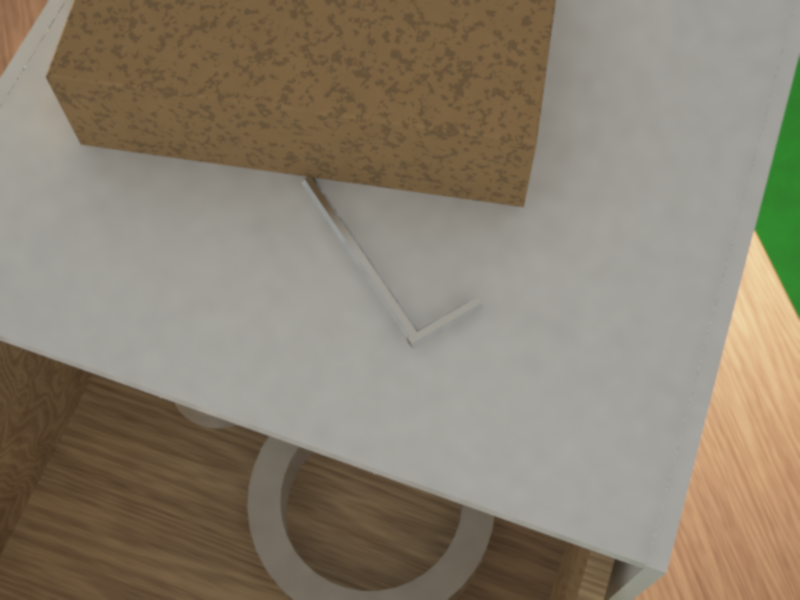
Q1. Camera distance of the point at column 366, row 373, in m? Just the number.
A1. 0.330

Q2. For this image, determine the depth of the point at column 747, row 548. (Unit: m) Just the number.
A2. 0.915

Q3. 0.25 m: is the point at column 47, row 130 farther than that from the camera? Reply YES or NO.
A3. YES

